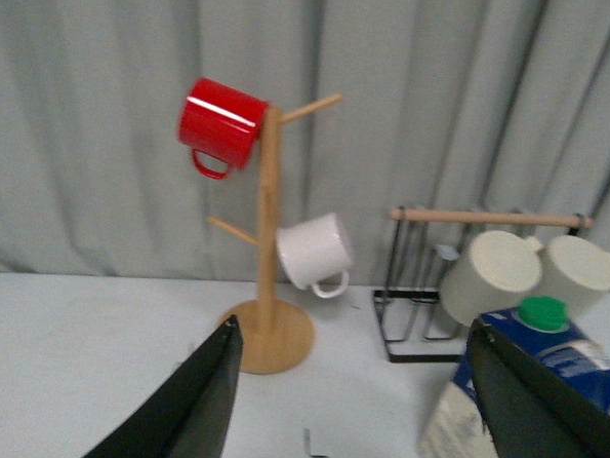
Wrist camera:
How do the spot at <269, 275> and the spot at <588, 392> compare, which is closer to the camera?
spot at <588, 392>
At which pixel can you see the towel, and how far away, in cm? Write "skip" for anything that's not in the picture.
skip
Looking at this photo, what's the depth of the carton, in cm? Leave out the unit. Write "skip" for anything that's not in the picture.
26.1
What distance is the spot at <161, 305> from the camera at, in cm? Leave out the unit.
56.1
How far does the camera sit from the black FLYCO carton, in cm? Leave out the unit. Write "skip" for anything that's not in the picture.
skip
